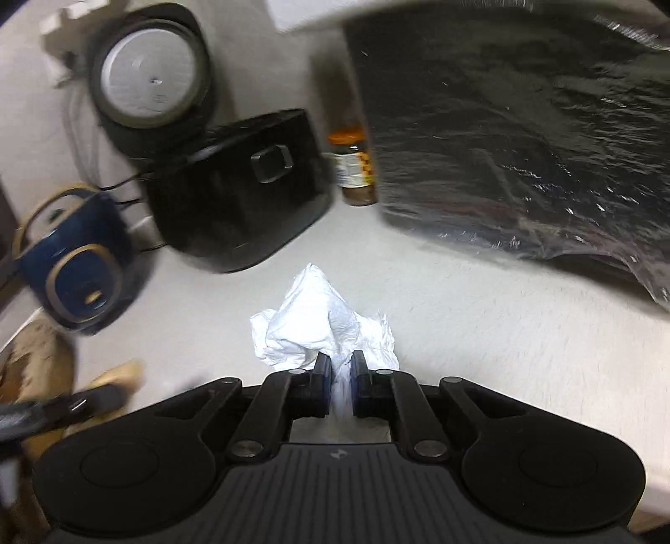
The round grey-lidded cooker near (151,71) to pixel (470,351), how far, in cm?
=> 67.2cm
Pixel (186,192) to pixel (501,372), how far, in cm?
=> 38.8cm
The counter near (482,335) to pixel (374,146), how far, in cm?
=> 22.9cm
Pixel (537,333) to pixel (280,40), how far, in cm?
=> 60.1cm
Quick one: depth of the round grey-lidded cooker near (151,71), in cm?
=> 40.8cm
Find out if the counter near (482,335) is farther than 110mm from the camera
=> yes
